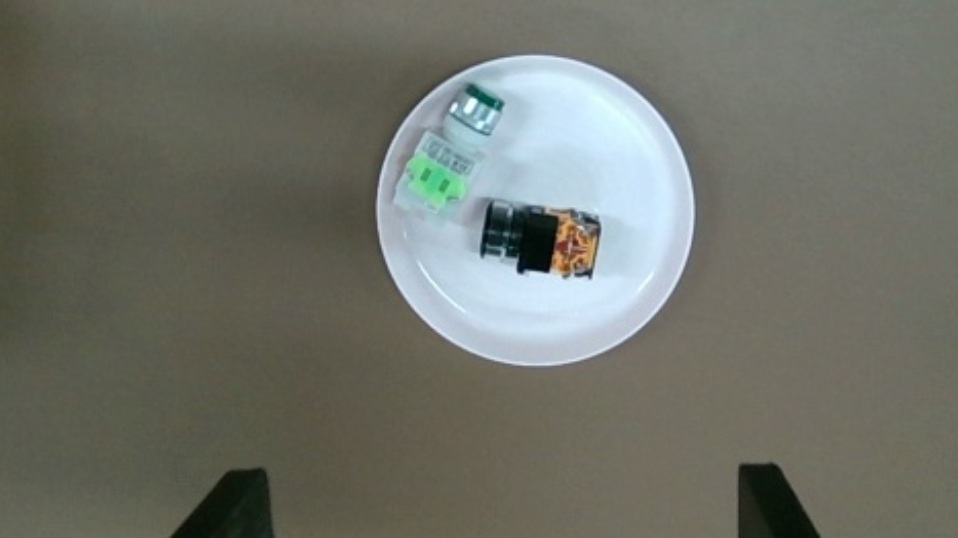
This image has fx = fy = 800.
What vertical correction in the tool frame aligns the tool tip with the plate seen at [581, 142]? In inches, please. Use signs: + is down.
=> -2.1
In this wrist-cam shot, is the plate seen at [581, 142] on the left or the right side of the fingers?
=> right
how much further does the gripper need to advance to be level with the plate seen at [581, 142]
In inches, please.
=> 12.2
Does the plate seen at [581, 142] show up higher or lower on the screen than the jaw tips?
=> higher
